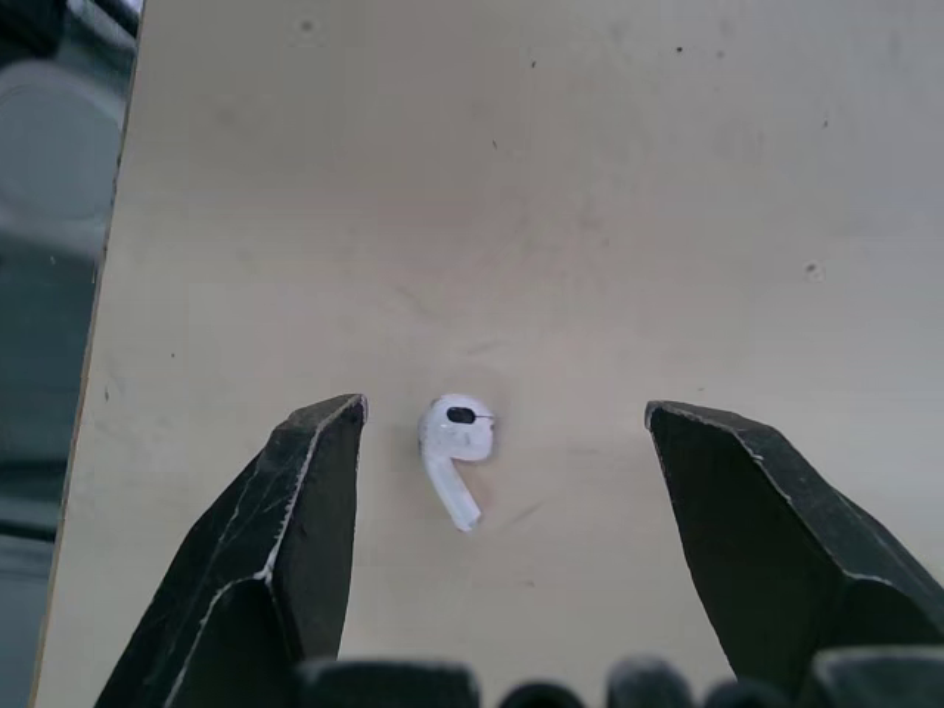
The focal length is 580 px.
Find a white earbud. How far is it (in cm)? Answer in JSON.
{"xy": [450, 441], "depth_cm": 13.4}
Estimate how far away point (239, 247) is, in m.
0.133
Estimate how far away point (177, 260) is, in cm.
13.2
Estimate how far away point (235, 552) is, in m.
0.062
